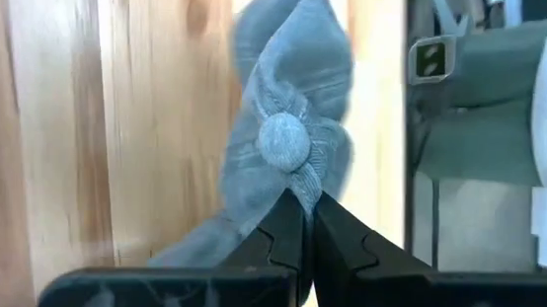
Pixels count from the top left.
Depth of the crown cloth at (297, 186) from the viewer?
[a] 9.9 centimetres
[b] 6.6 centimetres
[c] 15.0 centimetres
[a]
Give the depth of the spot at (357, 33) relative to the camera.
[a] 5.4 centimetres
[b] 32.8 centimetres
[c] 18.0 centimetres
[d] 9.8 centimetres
[b]
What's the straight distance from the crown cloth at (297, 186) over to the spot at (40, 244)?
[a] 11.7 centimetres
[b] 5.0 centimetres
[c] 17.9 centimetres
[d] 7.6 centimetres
[c]
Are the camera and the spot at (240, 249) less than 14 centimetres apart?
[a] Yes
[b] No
[a]
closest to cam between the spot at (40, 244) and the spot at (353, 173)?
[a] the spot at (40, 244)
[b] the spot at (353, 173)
[a]
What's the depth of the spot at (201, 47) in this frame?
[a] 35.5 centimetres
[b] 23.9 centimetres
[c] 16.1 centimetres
[b]
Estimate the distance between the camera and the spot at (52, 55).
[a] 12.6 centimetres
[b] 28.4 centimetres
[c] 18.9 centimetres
[c]
